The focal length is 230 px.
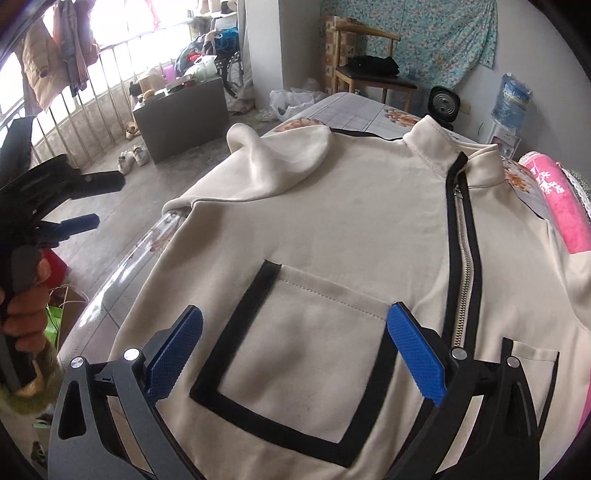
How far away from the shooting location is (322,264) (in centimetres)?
18.3

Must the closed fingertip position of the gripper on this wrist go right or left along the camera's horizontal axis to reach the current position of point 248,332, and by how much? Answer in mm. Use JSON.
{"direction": "left", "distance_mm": 33}

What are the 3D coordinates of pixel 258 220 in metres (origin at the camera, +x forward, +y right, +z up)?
(0.201, -0.031, 0.021)

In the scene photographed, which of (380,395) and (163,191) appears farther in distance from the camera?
(163,191)

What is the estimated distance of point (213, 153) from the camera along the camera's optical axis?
1176mm

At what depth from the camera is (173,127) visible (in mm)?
1063

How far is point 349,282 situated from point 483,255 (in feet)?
0.533

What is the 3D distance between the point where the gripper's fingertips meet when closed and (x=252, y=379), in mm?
61

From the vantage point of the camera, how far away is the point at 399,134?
345 mm

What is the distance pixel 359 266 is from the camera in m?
0.181

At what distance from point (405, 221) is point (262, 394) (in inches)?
7.89

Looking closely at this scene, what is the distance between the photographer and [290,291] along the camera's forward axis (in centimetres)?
16.8

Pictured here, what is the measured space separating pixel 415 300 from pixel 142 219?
1112 millimetres

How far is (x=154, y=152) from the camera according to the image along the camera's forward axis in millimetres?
1109

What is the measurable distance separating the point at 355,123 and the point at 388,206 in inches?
8.74

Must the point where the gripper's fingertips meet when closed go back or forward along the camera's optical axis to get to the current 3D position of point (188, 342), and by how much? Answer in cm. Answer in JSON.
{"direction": "back", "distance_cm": 4.0}

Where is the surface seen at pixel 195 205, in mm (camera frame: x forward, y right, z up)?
(200, -92, 37)

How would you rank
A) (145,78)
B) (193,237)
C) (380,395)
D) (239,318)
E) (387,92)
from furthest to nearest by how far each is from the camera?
1. (387,92)
2. (145,78)
3. (193,237)
4. (239,318)
5. (380,395)

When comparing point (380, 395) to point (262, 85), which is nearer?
point (380, 395)

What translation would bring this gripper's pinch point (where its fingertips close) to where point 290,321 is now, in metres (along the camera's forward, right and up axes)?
(0.026, -0.003, -0.018)

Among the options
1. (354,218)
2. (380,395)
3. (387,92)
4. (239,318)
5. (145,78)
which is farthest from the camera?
(387,92)

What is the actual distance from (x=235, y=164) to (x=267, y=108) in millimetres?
1504

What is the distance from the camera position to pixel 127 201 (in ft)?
3.238

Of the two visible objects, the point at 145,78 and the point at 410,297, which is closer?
the point at 410,297

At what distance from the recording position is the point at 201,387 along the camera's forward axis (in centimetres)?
12.2

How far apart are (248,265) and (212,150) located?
1245mm

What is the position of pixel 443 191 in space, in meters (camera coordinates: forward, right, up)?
(0.238, 0.191, 0.067)
